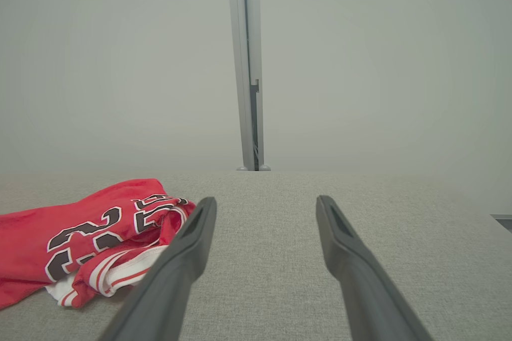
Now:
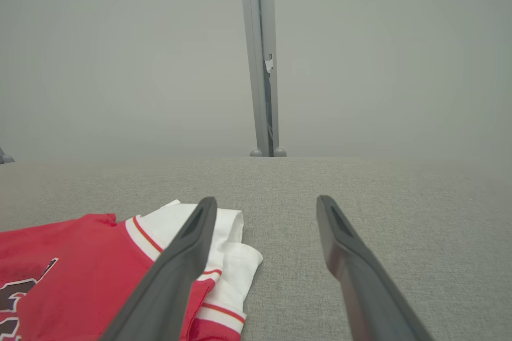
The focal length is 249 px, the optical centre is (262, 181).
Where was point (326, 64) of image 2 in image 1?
[306, 88]
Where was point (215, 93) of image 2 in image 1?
[203, 112]
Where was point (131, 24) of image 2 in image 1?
[125, 46]
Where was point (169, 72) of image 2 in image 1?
[160, 91]
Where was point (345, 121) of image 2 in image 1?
[324, 140]
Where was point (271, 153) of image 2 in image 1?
[257, 170]
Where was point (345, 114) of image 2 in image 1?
[324, 134]
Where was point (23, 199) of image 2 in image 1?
[14, 207]
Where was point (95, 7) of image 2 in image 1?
[91, 28]
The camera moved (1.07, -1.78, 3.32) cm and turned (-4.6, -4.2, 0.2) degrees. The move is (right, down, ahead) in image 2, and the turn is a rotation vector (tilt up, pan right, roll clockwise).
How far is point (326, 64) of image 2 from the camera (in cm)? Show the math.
In image 1: (306, 88)
Lens distortion: small
Corrected for the turn = (306, 88) rotated by (4.6, 4.2, -0.2) degrees = (327, 63)
Shift in x = 327 - 326 = 1 px, too small to triangulate
Depth ≈ 61.6 cm
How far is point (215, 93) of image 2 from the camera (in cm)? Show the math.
In image 1: (203, 112)
Lens distortion: small
Corrected for the turn = (203, 112) rotated by (4.6, 4.2, -0.2) degrees = (220, 91)
Shift in x = 220 - 215 = 5 px, too small to triangulate
Depth ≈ 68.6 cm
